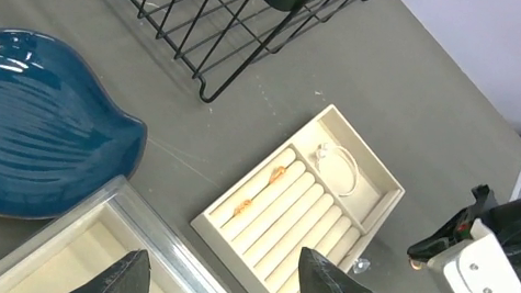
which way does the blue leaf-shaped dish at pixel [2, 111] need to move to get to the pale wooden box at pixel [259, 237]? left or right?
right
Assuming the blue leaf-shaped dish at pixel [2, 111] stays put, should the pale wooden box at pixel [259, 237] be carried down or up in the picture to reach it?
up
